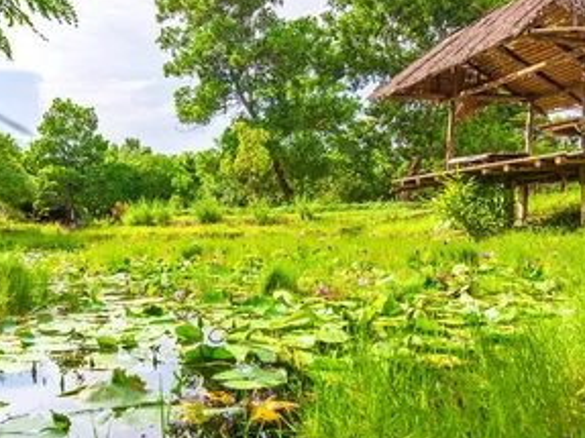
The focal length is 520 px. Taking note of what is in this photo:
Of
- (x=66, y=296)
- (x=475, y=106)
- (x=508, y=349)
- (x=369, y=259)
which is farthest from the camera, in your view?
(x=475, y=106)

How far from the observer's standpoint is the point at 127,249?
7842mm

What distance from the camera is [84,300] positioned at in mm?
3754

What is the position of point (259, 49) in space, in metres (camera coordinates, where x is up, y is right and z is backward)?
(7.59, -1.70, -23.94)

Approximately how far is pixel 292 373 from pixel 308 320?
543 millimetres

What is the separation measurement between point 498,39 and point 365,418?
853 cm

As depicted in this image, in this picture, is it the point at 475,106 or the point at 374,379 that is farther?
the point at 475,106

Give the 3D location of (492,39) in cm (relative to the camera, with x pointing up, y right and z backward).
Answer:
(281, 300, -918)

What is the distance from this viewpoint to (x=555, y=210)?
35.4ft

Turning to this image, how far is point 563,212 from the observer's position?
10397mm

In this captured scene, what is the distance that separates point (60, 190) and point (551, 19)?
1189 inches

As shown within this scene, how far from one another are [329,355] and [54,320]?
74.0 inches

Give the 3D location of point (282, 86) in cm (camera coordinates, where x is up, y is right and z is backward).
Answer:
(588, -70, -2384)

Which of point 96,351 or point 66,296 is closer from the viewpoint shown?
point 96,351

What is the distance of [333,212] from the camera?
15925mm

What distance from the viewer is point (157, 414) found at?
166 centimetres

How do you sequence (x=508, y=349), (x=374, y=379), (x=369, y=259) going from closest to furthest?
(x=374, y=379)
(x=508, y=349)
(x=369, y=259)

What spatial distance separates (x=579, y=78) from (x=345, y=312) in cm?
1074

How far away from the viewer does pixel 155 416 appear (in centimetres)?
164

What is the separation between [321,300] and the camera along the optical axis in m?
3.42

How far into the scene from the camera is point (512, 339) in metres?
2.22

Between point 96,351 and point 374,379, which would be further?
point 96,351

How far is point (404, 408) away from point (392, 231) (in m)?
9.22
